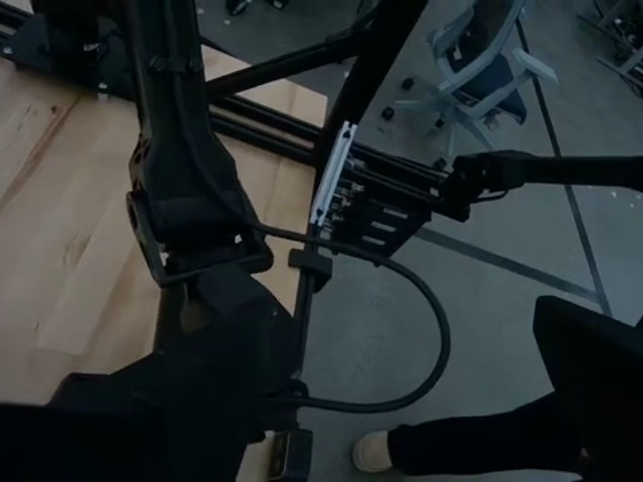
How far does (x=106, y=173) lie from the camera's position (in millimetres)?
563

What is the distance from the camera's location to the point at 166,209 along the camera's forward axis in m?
0.30

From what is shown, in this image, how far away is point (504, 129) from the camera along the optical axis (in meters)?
2.61

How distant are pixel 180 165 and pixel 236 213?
50 millimetres

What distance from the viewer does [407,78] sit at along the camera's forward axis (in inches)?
102.33

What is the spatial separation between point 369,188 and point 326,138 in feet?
0.38

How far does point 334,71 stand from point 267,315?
97.87 inches

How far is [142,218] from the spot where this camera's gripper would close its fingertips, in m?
0.25

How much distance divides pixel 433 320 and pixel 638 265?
1691mm

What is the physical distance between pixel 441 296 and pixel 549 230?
982 millimetres

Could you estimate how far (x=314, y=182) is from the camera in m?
0.68

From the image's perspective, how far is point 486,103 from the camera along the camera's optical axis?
6.489 feet

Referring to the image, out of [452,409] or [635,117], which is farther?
[635,117]

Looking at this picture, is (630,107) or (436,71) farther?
(630,107)

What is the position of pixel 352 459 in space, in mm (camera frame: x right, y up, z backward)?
(96, -658, -1289)

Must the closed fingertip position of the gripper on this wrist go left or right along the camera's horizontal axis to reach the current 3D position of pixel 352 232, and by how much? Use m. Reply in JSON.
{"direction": "right", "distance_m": 0.038}

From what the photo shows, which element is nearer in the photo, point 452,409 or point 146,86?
point 146,86

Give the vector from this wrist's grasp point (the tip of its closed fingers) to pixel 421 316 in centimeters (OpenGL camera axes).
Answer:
(36.8, -27.4, -154.7)

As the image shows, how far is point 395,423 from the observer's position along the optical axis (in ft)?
4.58

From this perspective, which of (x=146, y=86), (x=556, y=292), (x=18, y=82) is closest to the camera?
(x=146, y=86)

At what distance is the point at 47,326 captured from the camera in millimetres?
450

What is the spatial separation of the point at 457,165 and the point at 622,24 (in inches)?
218.79

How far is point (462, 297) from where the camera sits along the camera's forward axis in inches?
70.27

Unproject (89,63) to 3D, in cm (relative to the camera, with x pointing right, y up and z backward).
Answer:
(-30.4, 23.4, -60.5)

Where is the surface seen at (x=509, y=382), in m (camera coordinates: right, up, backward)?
(0.742, -0.558, -1.632)

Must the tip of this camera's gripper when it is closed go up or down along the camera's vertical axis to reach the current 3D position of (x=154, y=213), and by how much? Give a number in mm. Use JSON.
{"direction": "up", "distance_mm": 38}

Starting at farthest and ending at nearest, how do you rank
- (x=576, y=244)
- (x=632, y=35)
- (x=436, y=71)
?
1. (x=632, y=35)
2. (x=436, y=71)
3. (x=576, y=244)
